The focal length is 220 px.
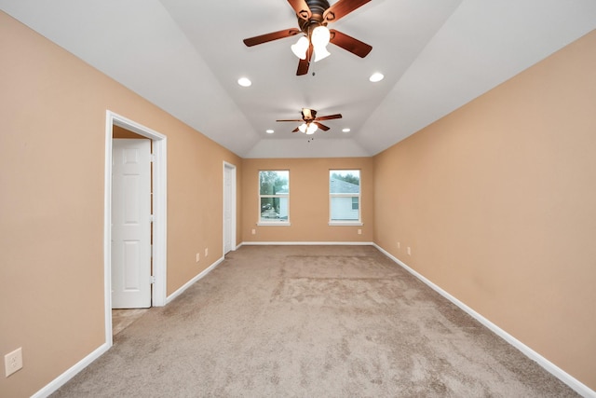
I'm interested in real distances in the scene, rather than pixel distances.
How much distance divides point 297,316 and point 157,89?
9.60 feet

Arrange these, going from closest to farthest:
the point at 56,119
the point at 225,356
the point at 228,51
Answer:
the point at 56,119 < the point at 225,356 < the point at 228,51

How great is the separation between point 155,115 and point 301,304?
113 inches

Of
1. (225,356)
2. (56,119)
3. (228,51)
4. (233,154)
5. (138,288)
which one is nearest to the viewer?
(56,119)

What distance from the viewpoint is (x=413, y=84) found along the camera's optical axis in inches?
106

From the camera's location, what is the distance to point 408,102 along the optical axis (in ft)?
10.1

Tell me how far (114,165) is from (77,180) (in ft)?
3.68

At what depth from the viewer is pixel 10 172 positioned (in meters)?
1.26

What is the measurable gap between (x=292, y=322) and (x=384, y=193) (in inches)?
152

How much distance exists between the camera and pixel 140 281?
262 cm

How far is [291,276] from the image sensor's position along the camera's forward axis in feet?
12.1

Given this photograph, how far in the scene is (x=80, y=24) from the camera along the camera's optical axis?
1489mm

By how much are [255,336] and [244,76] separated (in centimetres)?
291

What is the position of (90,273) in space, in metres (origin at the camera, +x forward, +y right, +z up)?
(1.76, -1.68, -0.61)

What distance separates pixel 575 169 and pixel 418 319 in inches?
72.9

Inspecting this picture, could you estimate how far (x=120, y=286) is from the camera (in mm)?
2611

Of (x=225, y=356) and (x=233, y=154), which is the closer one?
(x=225, y=356)

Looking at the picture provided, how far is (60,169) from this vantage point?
1.52 m

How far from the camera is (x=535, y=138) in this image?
69.1 inches

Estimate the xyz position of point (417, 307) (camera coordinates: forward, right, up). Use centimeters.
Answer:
(263, 145, -131)

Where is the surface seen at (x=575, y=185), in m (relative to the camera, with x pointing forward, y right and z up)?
(1.51, 1.93, 0.09)
